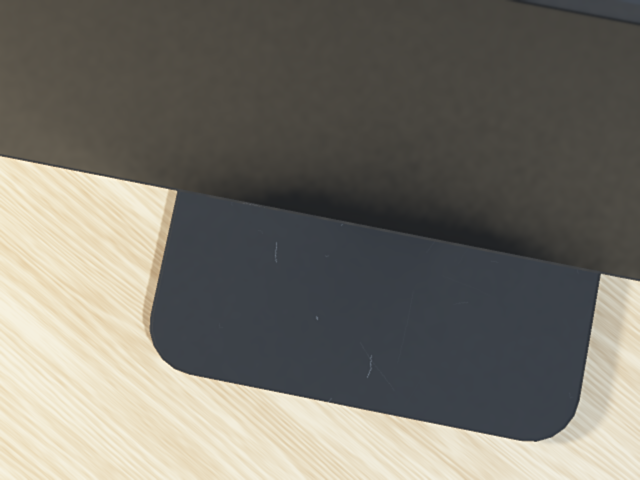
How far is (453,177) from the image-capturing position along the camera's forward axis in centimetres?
34.6

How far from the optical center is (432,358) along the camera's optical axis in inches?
21.83

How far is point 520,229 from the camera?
16.44 inches

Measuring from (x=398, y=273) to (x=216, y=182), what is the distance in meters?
0.14

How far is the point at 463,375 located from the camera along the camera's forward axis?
553 millimetres

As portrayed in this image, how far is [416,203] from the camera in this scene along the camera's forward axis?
406mm

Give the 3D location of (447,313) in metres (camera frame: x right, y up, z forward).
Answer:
(0.064, -0.037, 0.557)

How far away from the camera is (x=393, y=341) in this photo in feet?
1.82

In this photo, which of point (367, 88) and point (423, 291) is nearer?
point (367, 88)

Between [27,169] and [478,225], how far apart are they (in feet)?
0.86

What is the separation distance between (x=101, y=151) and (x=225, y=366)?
16.2 cm

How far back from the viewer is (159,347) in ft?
1.82

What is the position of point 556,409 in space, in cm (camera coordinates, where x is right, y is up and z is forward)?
(11.8, -8.4, 55.1)

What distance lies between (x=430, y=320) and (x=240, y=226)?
107mm

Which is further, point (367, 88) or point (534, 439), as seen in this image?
point (534, 439)

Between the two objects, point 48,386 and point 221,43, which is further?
point 48,386

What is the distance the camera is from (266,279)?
22.04 inches

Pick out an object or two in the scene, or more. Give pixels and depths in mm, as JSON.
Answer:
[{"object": "monitor", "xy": [366, 150], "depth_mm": 332}]
